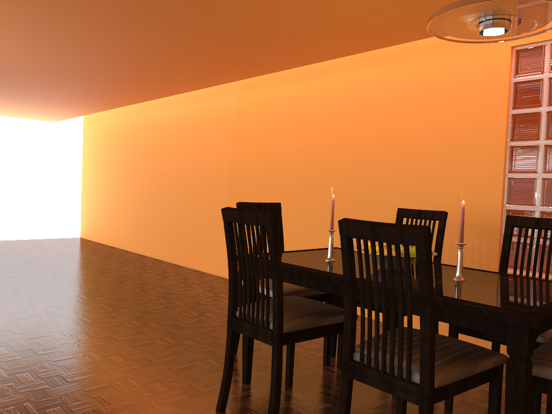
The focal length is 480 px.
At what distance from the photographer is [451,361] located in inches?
52.8

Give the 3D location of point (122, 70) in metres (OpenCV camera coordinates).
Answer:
(-1.15, -1.02, 3.59)

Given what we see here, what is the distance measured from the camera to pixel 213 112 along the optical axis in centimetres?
475

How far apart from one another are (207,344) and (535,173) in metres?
2.00

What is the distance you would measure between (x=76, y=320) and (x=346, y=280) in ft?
7.27

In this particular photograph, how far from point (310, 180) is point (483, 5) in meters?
2.36

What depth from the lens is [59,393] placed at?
6.46 ft

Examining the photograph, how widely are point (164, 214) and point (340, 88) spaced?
277 centimetres

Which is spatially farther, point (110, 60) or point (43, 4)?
point (110, 60)

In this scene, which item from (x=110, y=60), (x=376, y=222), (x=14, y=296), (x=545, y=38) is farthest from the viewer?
(x=14, y=296)

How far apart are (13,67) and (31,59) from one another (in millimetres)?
368

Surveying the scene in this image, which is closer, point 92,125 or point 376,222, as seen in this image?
point 376,222

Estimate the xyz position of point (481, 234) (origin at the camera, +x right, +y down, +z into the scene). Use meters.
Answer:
(1.19, 0.16, 2.76)

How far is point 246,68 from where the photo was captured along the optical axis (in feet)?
11.1

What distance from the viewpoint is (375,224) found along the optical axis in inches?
50.5

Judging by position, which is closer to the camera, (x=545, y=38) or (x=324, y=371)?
(x=324, y=371)

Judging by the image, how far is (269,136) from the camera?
13.6ft

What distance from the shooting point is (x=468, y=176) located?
111 inches

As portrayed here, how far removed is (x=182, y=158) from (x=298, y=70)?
1861mm

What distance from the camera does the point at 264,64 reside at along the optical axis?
3.24 m

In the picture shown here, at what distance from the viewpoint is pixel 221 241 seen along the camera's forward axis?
465cm

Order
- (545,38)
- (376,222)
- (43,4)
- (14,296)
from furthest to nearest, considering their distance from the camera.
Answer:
(14,296) > (545,38) > (43,4) > (376,222)

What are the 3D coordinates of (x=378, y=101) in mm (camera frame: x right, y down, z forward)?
(704, -726, 3295)
